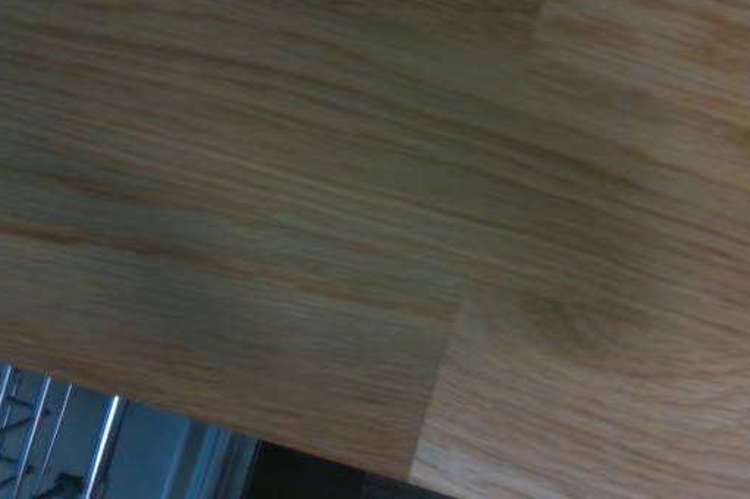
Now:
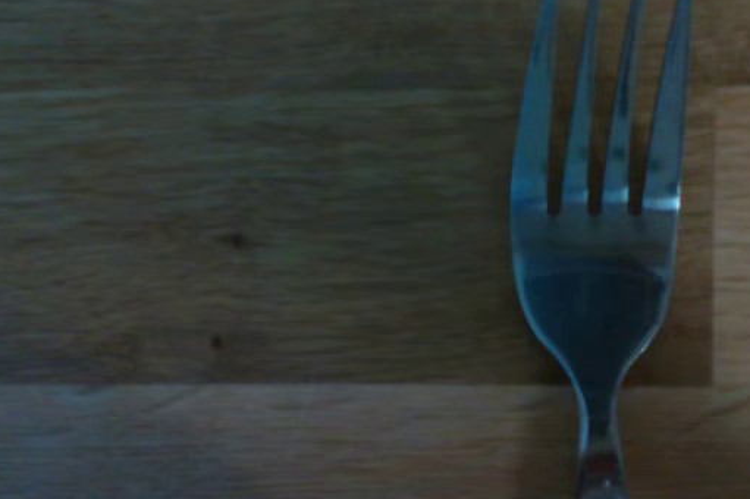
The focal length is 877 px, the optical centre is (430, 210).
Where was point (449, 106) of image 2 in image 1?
out of view
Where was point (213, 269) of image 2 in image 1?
out of view
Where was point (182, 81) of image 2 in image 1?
out of view
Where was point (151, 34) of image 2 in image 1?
out of view
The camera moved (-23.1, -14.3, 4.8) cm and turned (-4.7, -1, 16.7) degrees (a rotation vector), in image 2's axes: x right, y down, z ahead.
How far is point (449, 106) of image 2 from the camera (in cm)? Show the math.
In image 1: out of view, so can't triangulate
Depth ≈ 15.3 cm
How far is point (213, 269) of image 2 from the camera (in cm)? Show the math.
In image 1: out of view, so can't triangulate
Depth ≈ 15.5 cm
